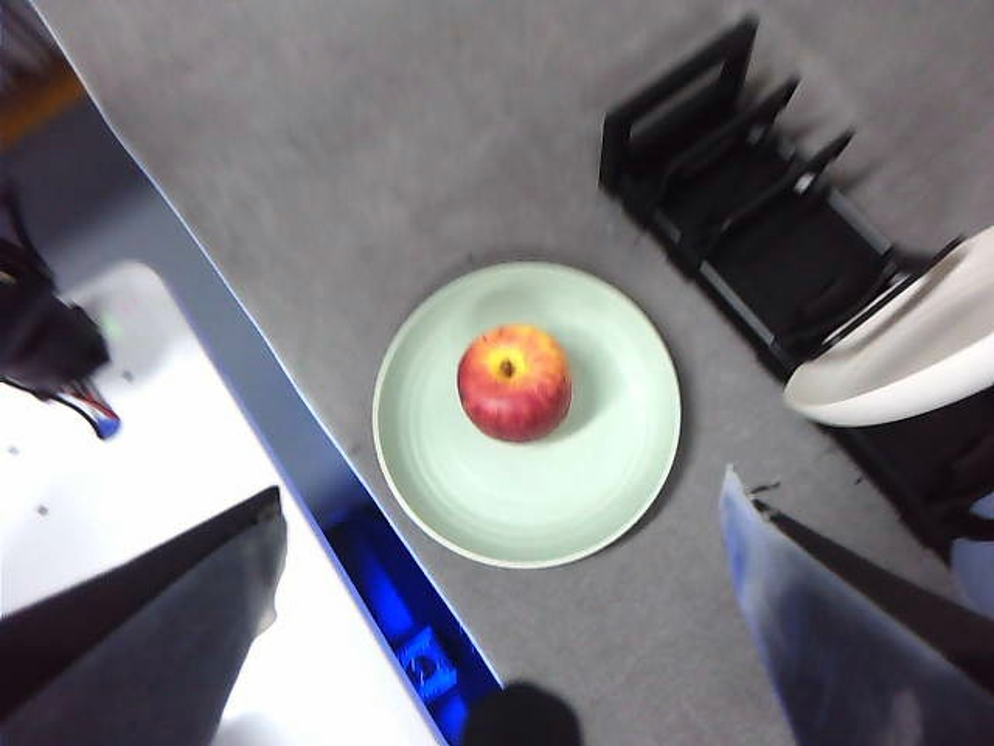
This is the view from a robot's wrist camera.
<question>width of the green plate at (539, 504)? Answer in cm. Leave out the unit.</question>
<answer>19.9</answer>
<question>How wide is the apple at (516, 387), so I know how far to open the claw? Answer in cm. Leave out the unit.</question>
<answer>6.8</answer>
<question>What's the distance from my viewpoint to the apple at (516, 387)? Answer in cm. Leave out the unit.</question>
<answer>41.0</answer>
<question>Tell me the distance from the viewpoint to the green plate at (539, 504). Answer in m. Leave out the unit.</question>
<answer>0.455</answer>
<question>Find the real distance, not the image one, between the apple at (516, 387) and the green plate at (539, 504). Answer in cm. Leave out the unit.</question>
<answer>9.0</answer>
